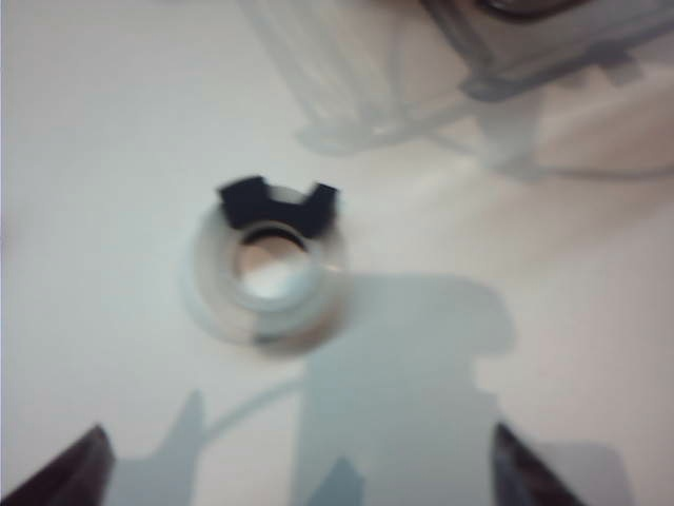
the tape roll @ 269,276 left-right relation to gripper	Left
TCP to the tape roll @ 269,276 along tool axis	7.6 centimetres
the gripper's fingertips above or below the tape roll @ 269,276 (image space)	Below
